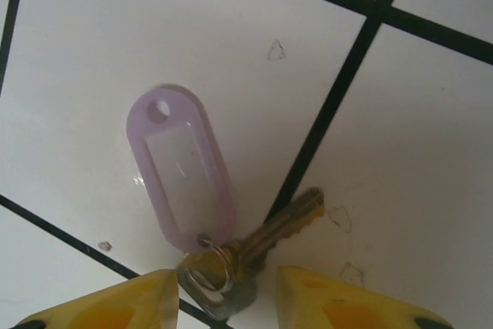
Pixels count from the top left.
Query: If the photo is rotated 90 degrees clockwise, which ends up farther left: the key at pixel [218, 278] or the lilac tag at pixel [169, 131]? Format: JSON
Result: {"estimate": "the key"}
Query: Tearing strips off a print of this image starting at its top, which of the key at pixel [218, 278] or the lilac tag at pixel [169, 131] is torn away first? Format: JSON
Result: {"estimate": "the lilac tag"}
